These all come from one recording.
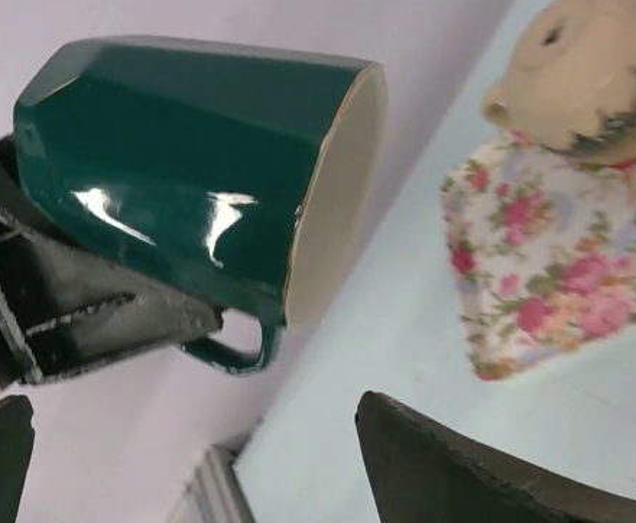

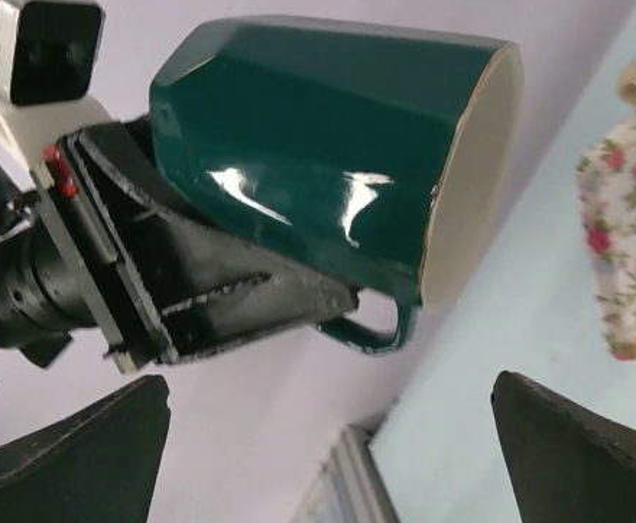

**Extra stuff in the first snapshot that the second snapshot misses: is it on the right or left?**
right

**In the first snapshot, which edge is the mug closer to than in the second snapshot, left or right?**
left

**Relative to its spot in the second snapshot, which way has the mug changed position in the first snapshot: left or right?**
left

